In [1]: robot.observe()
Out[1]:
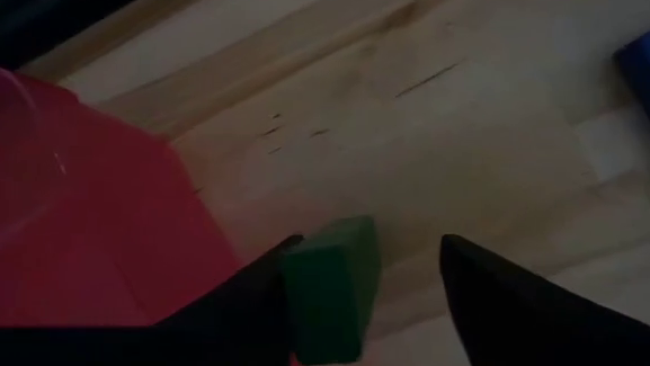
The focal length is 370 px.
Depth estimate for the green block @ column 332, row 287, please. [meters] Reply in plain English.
Depth: 0.074 meters.

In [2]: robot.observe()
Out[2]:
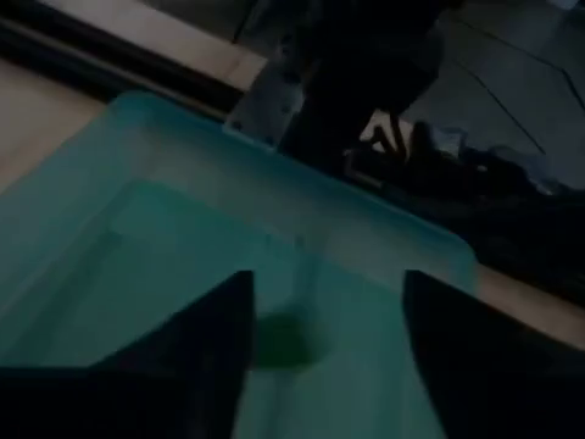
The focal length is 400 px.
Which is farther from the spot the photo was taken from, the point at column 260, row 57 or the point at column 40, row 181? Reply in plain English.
The point at column 260, row 57 lies farther out.

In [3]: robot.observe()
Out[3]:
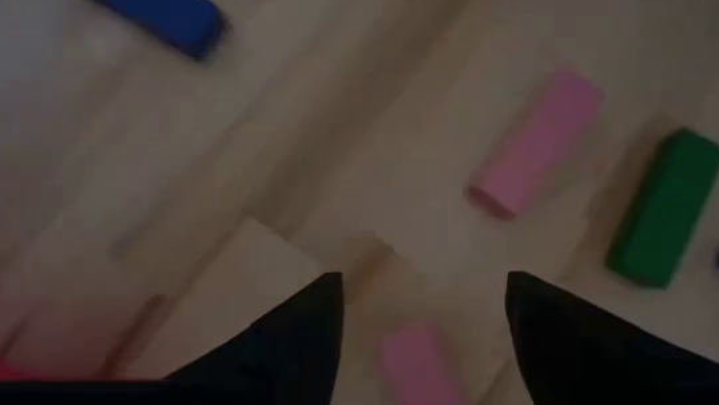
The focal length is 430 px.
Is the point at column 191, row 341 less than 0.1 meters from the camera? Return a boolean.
False

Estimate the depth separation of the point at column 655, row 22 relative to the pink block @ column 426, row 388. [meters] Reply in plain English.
Around 0.033 meters deeper.

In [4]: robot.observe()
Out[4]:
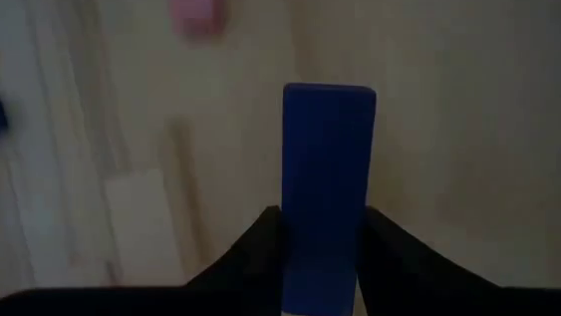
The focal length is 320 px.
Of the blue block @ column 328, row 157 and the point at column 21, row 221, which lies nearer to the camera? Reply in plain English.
It looks like the blue block @ column 328, row 157 is nearer.

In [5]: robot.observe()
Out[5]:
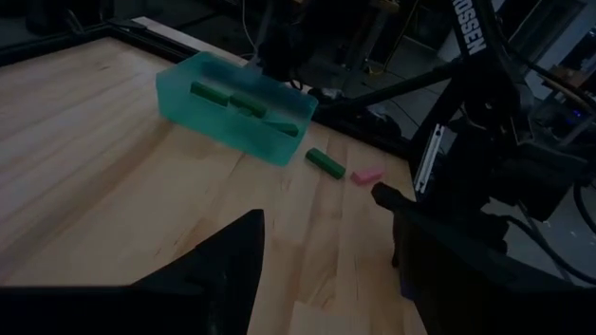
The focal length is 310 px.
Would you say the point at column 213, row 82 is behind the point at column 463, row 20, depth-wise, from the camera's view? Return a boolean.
True

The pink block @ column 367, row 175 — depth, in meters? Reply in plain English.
It's 0.584 meters away.

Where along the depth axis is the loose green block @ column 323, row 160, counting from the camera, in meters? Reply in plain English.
Looks like 0.564 meters.

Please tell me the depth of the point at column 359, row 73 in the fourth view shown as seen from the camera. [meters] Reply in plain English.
Close to 0.169 meters.

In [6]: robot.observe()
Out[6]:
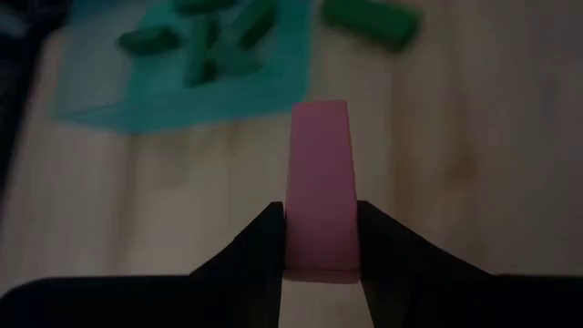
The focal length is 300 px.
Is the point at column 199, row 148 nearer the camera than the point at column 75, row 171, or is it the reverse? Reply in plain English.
Pretty sure it's the point at column 199, row 148.

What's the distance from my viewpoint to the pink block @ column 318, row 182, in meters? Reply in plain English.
That's 0.107 meters.

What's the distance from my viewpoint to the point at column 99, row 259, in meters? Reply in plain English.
About 0.305 meters.

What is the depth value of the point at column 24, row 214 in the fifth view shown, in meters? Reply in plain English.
Depth: 0.319 meters.

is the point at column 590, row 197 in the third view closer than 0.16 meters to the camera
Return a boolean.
False

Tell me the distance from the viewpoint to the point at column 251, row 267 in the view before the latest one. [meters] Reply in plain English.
Approximately 0.089 meters.

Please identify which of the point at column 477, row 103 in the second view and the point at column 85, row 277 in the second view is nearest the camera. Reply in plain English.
The point at column 85, row 277 in the second view, by the look of it.

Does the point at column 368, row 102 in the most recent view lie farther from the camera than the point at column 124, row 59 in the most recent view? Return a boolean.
False

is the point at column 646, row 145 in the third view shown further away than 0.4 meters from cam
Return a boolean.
False

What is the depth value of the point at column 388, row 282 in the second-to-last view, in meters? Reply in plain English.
Estimated at 0.418 meters.

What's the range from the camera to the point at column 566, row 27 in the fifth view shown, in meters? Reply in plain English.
About 4.488 meters.

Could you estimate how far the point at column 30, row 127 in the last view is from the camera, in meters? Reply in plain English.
Looks like 0.448 meters.

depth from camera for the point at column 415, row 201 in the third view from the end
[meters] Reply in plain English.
Its depth is about 0.165 meters.

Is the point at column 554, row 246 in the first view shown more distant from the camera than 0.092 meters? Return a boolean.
True

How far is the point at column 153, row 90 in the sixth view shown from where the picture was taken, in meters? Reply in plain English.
Approximately 0.333 meters.

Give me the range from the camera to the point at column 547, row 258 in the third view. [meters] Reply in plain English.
It's about 0.204 meters away.

